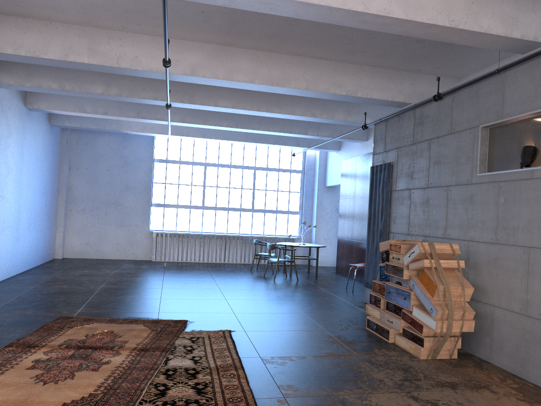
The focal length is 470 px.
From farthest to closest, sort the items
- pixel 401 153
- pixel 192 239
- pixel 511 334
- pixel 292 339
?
pixel 192 239 → pixel 401 153 → pixel 292 339 → pixel 511 334

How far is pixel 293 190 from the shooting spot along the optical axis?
14911 mm

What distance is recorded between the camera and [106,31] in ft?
21.3

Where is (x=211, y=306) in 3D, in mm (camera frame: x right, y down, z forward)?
(-1268, 1496, 7481)

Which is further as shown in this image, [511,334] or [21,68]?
[21,68]

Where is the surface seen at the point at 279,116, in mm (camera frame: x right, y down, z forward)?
(-211, -1905, 9177)

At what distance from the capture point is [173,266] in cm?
1251

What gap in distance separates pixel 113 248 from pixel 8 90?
5830 millimetres

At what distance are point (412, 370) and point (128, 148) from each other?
36.6 ft

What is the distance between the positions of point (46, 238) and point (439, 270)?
10.3 m

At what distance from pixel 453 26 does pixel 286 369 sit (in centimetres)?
378

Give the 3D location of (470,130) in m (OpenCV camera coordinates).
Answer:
(2.24, -1.03, 5.81)

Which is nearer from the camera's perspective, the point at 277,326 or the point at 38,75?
the point at 277,326

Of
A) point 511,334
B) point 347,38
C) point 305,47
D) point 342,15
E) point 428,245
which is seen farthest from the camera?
point 305,47

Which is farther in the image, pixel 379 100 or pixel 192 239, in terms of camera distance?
pixel 192 239

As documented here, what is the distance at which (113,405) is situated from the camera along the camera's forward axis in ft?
11.5

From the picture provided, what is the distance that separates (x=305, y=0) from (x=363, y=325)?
174 inches

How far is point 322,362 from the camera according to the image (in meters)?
4.90

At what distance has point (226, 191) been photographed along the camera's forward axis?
1439 cm

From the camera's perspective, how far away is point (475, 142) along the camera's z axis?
5.71 m

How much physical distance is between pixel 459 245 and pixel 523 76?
6.93ft

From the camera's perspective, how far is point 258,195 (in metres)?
14.6

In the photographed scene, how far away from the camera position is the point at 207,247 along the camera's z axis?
13.9 meters
